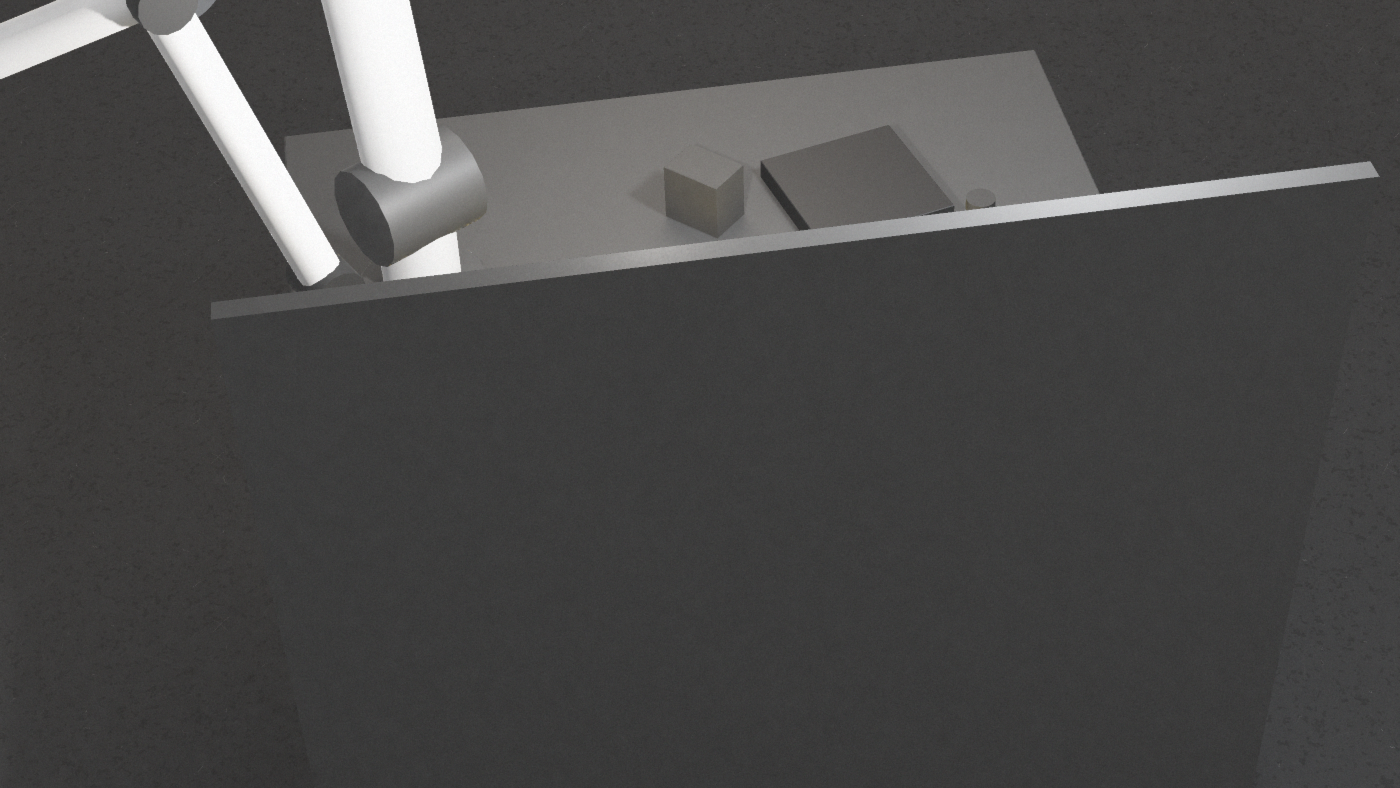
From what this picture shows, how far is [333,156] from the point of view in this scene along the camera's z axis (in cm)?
274.2

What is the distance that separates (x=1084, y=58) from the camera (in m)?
3.939

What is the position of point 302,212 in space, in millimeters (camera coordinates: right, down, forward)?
(-376, -172, 2269)

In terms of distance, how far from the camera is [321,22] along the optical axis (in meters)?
4.078

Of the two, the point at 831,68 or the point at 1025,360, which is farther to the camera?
the point at 831,68

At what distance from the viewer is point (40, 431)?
132.07 inches

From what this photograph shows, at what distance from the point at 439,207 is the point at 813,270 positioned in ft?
2.152

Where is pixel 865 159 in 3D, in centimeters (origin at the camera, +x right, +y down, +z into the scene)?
(18.4, -26.1, 266.9)

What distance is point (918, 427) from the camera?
1.993 m

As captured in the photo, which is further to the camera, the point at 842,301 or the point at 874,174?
the point at 874,174

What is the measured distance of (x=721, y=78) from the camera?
12.883 ft

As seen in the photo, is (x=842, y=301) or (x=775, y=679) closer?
(x=842, y=301)

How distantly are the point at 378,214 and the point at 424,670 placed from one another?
0.513m

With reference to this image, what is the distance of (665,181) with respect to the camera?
2610 millimetres

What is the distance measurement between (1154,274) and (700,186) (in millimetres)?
766

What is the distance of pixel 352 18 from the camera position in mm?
2282

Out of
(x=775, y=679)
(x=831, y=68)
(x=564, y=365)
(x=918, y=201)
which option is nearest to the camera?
(x=564, y=365)

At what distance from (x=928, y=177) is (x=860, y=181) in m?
0.075

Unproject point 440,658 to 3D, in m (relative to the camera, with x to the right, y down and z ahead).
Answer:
(-0.227, 0.231, 2.093)

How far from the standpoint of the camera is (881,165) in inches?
104.75

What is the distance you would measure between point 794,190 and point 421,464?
0.822m

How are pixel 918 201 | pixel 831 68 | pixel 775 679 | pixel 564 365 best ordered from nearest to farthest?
pixel 564 365 < pixel 775 679 < pixel 918 201 < pixel 831 68

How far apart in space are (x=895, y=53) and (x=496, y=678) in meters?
2.077
